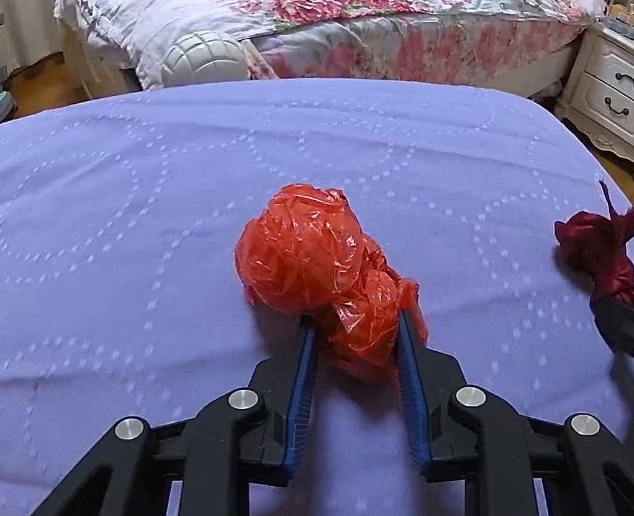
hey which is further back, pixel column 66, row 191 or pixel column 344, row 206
Pixel column 66, row 191
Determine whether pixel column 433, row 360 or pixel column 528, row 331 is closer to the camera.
Pixel column 433, row 360
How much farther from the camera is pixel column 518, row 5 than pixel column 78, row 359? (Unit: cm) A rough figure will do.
58 centimetres
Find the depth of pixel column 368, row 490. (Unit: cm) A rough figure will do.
10 centimetres
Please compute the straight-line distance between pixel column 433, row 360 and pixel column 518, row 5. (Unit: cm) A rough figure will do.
101 centimetres
